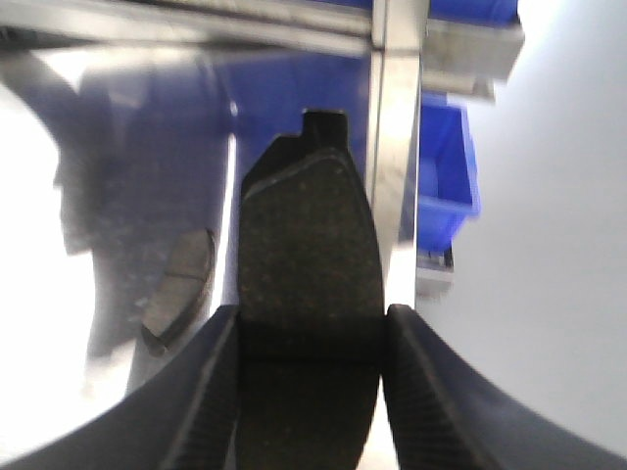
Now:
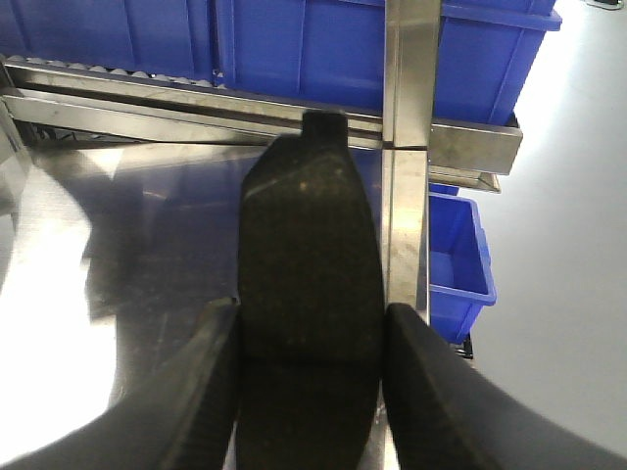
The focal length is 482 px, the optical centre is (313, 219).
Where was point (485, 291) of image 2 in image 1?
[469, 201]
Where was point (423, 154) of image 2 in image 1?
[416, 61]
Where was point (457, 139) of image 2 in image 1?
[453, 43]
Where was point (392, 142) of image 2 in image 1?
[382, 46]
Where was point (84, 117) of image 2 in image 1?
[33, 15]
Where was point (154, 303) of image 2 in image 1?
[124, 234]
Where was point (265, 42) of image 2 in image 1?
out of view
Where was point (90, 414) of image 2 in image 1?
[63, 355]
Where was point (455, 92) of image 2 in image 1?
out of view
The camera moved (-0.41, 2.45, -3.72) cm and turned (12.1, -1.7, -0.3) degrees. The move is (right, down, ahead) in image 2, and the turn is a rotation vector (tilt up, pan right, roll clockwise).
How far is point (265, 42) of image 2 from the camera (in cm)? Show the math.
Same point in image 1: out of view, so can't triangulate
Depth ≈ 71.6 cm
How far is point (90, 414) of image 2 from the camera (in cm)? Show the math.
Same point in image 1: (63, 355)
Lens distortion: small
Corrected for the turn = (63, 355) rotated by (-12.1, 1.7, 0.3) degrees = (59, 469)
Parallax in y = 469 - 414 = 55 px
Pixels from centre = 469 - 219 = 250 px
Depth = (focal length × move down - pixels from centre × move ahead) / parallax = (482 × 2.45 - 250 × (-3.72)) / 55 = (1180.9 - (-930)) / 55 = 2110.9 / 55 = 38.4 cm
